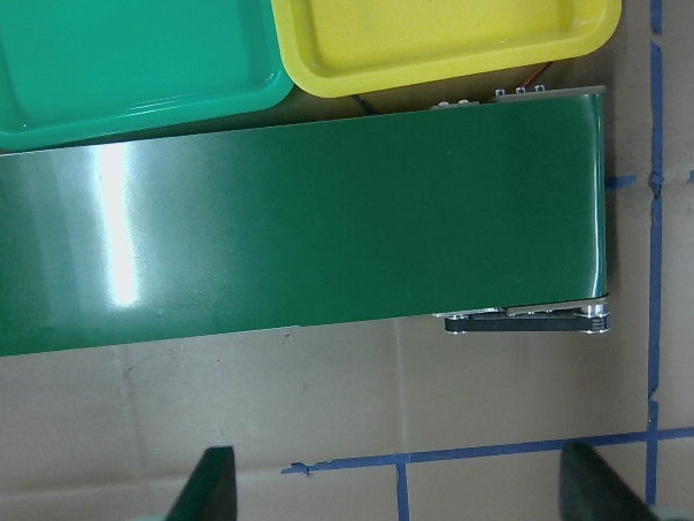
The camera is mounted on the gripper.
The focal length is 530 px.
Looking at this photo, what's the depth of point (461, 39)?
429 millimetres
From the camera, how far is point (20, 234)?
389 millimetres
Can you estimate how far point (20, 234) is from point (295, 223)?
200 millimetres
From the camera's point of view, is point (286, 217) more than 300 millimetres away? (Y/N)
Y
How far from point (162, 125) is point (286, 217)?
128 millimetres
